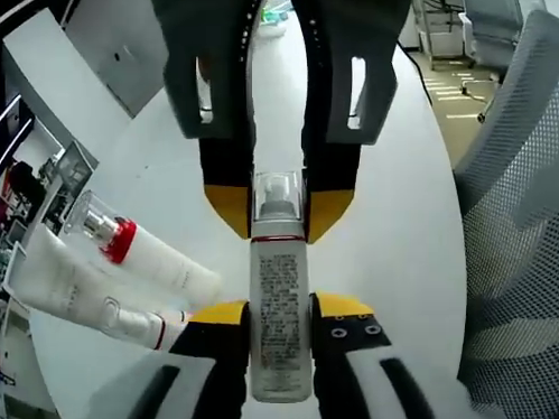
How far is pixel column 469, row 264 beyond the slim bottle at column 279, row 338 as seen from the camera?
6.4 centimetres
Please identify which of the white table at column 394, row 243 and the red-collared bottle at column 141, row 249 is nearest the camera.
the red-collared bottle
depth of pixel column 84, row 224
12.9 centimetres
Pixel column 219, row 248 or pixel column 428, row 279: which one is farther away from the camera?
pixel column 219, row 248
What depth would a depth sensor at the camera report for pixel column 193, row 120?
8.1 centimetres
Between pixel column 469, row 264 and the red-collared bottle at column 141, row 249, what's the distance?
27.5 centimetres
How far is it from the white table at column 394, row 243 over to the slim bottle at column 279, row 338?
14.7 centimetres
